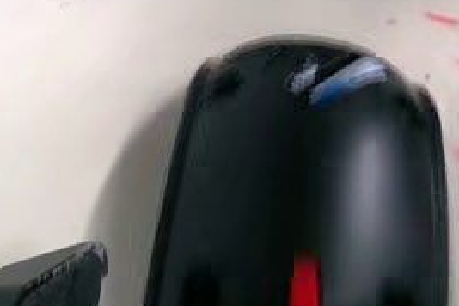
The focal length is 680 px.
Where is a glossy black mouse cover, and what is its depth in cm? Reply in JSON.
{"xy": [294, 305], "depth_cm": 12.0}
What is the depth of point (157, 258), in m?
0.14
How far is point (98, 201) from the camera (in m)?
0.16
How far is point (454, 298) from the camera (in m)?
0.15
